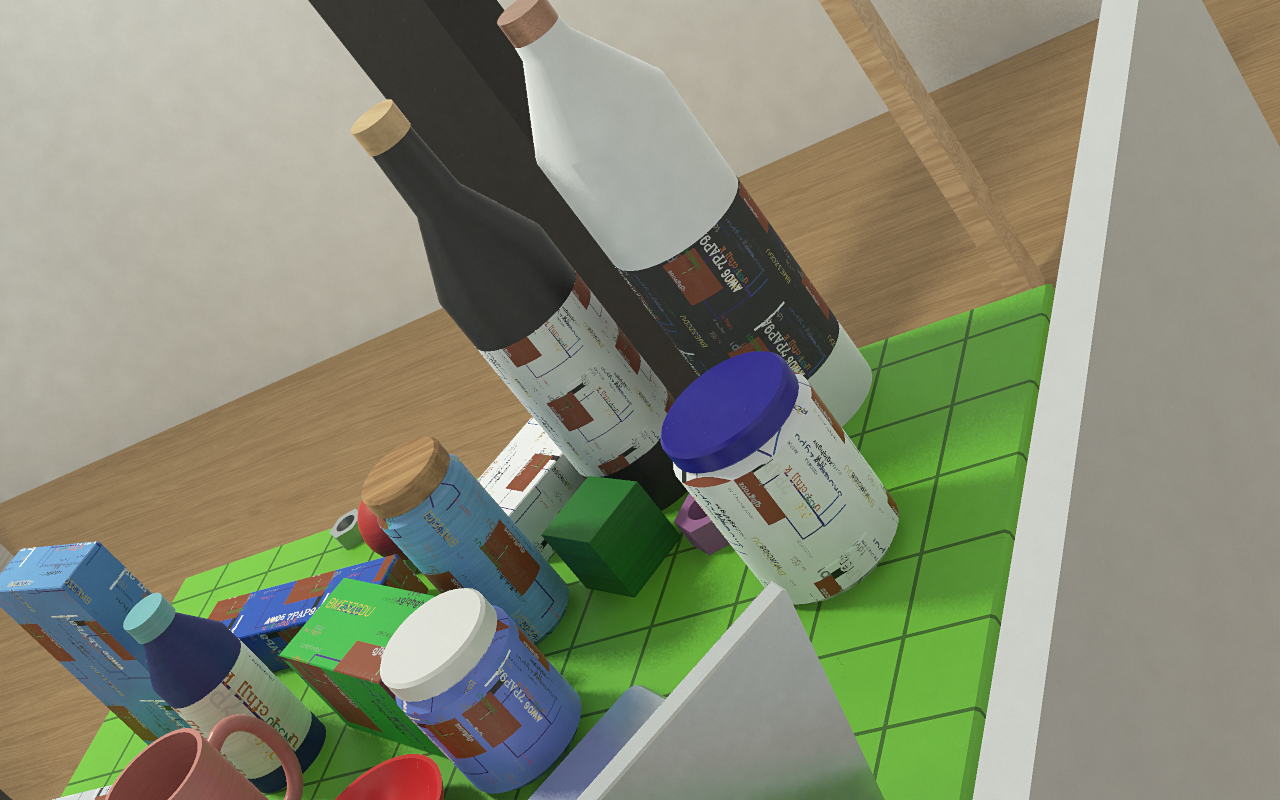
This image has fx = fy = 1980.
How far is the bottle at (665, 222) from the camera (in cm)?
112.8
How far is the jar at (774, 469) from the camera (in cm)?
106.3
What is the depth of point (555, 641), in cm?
119.2
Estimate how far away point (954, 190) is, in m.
2.786
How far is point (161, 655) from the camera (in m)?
1.205
